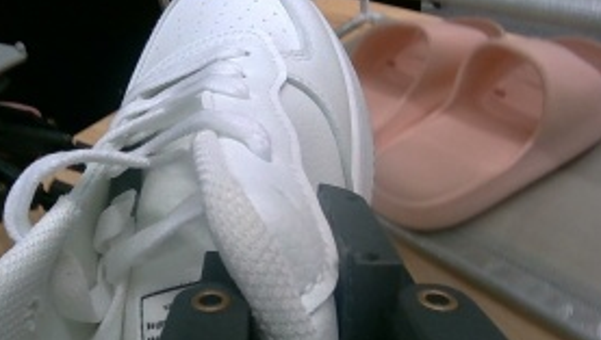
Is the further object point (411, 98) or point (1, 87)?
point (411, 98)

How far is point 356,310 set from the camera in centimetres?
7.7

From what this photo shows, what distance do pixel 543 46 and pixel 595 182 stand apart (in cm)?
10.9

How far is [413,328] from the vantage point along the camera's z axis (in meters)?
0.067

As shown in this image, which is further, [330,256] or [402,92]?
[402,92]

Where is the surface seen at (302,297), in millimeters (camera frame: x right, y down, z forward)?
(0, 21, 76)

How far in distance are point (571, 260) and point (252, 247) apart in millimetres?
305

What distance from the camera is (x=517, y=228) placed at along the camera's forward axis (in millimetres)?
343

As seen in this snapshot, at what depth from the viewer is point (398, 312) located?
73mm

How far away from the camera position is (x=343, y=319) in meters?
0.078

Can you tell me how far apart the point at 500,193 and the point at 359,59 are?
0.193m

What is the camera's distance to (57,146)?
1.116 feet

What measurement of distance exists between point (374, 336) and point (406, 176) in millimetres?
288

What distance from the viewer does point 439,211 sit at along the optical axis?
0.335m

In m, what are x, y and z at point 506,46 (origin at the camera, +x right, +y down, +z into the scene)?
(0.161, -0.097, 0.395)

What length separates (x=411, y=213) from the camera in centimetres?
33.9
